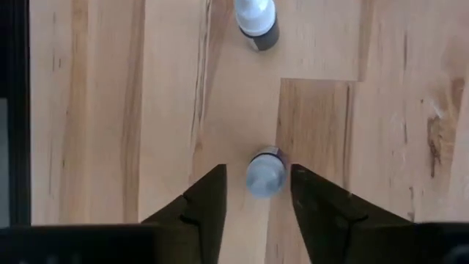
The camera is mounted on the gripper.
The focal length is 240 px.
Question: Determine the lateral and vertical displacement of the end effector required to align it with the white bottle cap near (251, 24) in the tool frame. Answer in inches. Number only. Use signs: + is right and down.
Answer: (-0.2, -2.5)

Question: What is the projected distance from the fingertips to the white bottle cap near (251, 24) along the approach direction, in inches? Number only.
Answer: 0.5

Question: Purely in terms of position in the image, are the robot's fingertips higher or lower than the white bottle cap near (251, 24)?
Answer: lower

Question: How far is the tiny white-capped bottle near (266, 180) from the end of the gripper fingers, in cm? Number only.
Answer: 0.7

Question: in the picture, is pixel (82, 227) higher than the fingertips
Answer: no

